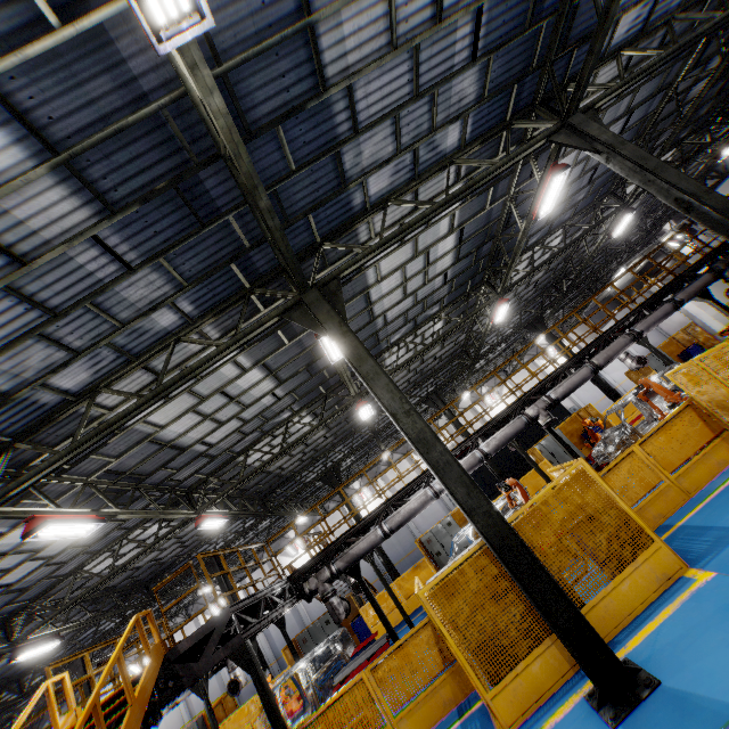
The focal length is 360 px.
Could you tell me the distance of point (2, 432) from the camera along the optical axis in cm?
727

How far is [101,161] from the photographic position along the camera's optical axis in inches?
194

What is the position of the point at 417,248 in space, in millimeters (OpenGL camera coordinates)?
(1608, 3509, -11062)

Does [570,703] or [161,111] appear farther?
[570,703]

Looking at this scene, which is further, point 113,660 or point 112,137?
point 113,660

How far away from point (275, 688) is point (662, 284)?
27.1 m

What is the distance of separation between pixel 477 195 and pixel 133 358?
397 inches

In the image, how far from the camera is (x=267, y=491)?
21141 mm

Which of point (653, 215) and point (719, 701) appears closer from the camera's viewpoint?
point (719, 701)

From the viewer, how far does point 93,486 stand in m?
10.1

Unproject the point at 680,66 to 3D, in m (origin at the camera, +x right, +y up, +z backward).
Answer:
(10.72, 10.10, -12.36)

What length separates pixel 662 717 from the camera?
4.14 meters

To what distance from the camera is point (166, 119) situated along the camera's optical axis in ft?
16.2

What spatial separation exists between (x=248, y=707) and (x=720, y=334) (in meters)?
28.7

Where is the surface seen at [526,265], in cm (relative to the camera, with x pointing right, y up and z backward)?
(818, 497, -1838)

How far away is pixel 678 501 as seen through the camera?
8227mm

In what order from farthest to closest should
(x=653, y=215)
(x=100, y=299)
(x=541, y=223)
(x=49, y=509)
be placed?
1. (x=653, y=215)
2. (x=541, y=223)
3. (x=49, y=509)
4. (x=100, y=299)

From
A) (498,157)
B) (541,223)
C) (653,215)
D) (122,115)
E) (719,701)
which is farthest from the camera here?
(653,215)

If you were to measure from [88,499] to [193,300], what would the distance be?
7.69 meters

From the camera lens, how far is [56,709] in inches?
296

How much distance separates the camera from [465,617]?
628cm

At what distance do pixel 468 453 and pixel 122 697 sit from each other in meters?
10.5

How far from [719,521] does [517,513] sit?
3681 mm
